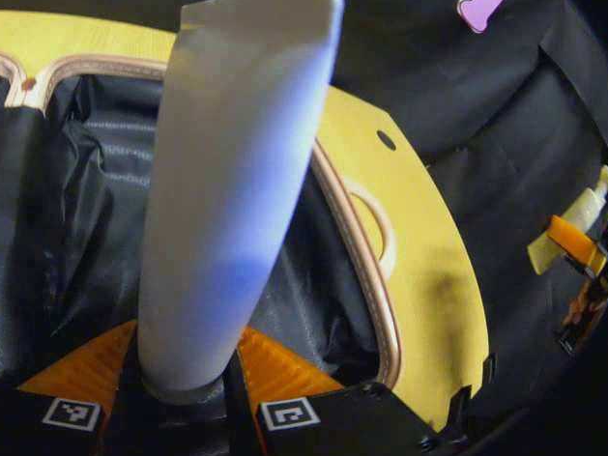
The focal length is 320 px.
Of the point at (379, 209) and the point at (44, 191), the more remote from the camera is the point at (379, 209).
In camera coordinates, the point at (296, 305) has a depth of 22.3 cm.
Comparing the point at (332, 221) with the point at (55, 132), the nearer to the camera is the point at (55, 132).
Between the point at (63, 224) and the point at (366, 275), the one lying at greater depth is the point at (366, 275).
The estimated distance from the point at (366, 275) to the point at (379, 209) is 21.4 cm.
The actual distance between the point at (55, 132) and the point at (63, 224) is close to 7.4 cm.
